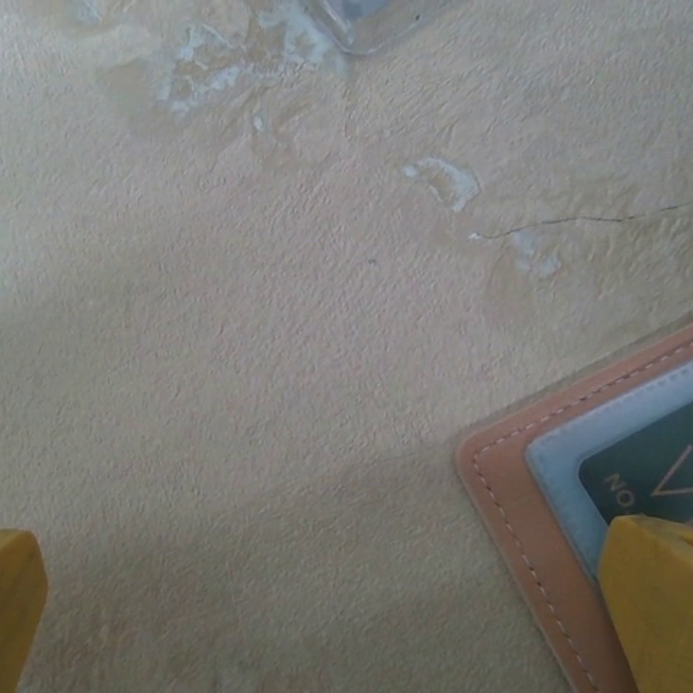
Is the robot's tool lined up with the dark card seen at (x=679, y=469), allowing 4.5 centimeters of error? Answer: No.
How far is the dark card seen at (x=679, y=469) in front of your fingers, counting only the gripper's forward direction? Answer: Still 7 millimeters.
